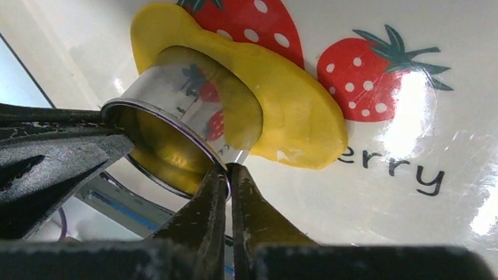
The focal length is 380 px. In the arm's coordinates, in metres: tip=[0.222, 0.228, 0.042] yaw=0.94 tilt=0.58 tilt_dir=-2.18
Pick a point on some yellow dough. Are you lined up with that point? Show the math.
Yellow dough: pixel (302, 141)
Where the gripper would land: (251, 144)
Gap right in the picture: about 0.019 m
Gap up in the picture: about 0.008 m
Picture right, in the arm's axes = (cos(yaw), sin(yaw)) = (cos(0.94), sin(0.94)) = (0.590, 0.808)
Picture up, in the arm's axes = (-sin(yaw), cos(yaw)) = (-0.808, 0.590)
Move = gap right * picture right + gap up * picture up = 0.019 * (0.590, 0.808) + 0.008 * (-0.808, 0.590) = (0.005, 0.020) m
Goal = tip + move = (0.222, 0.228) + (0.005, 0.020) = (0.227, 0.248) m
Distance to move = sqrt(0.005^2 + 0.020^2) = 0.021 m
Lined up (within 0.02 m)? 0.021 >= 0.02, so no
